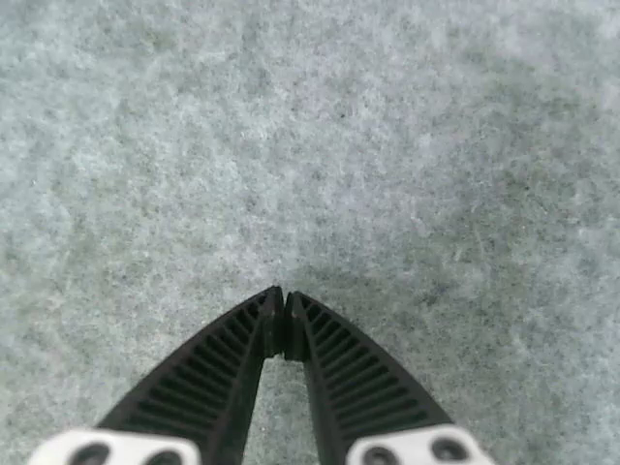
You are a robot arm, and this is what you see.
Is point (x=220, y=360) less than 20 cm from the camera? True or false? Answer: true
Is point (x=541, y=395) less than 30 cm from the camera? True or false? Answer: true
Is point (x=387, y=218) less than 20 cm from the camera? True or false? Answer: true
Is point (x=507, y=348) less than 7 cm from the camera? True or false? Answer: false
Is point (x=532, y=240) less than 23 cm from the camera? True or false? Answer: true
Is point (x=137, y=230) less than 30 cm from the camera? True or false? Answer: true
